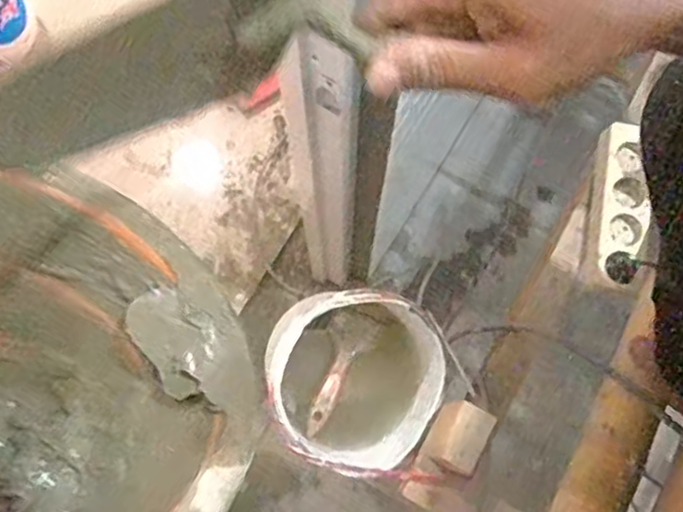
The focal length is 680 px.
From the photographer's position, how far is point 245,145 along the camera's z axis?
1.630 metres

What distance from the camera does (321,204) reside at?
154.7 cm

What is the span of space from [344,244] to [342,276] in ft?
0.255

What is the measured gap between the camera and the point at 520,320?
29.90 inches

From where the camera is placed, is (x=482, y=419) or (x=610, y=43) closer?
(x=610, y=43)

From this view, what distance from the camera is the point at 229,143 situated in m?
1.619

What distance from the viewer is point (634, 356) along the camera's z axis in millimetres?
646

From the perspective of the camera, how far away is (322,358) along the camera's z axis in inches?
32.42

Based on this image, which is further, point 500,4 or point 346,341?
point 346,341

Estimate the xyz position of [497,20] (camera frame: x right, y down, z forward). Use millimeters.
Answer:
(62, -93, 267)

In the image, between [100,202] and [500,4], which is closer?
[500,4]

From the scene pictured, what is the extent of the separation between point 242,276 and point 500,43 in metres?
1.370

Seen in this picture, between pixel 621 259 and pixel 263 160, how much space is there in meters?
1.052

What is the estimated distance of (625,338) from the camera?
0.660 metres

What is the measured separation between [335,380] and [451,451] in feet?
0.648

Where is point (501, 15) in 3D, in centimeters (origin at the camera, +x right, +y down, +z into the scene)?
(6.3, -9.5, 26.5)

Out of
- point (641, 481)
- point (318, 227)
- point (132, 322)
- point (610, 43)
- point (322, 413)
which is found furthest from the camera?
point (318, 227)

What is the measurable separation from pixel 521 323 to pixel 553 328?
36 mm

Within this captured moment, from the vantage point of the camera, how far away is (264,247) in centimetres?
161.5

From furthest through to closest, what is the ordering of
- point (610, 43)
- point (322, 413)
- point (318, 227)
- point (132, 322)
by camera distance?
point (318, 227)
point (322, 413)
point (132, 322)
point (610, 43)

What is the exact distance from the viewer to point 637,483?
60.5 cm

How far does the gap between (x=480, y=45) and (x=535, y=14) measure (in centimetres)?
2.4

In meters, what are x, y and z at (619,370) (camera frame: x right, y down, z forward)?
(0.265, 0.109, 0.648)
